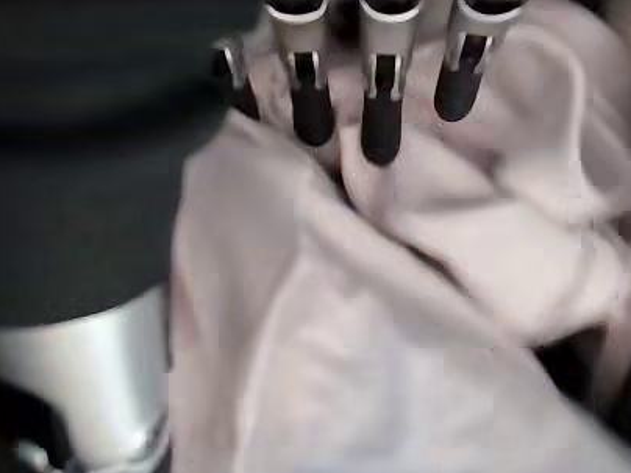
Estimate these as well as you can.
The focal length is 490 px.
Camera distance of the point at x=166, y=217? Report lengths in millimetres. Roughly is fine.

71

camera distance: the point at x=185, y=206 less than the point at x=86, y=419? Answer yes or no.

No

How far does the point at x=28, y=74 lie from the point of view of this shot? Report lengths in millimetres. Roughly is fine.

50

